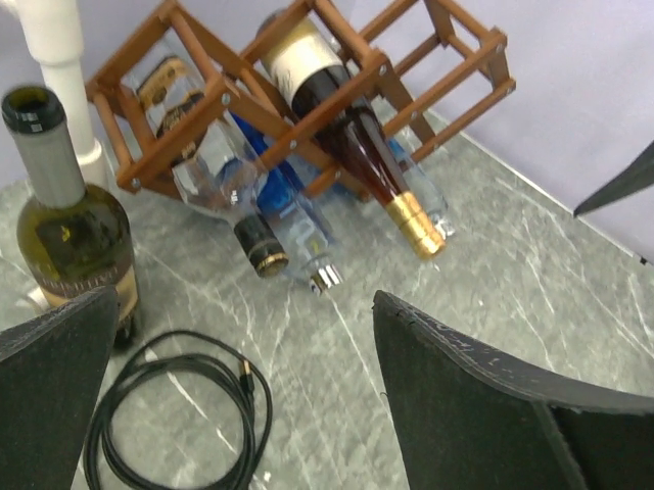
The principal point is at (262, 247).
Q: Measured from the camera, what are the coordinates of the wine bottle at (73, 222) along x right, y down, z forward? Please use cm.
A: (-12.0, -1.6, 27.8)
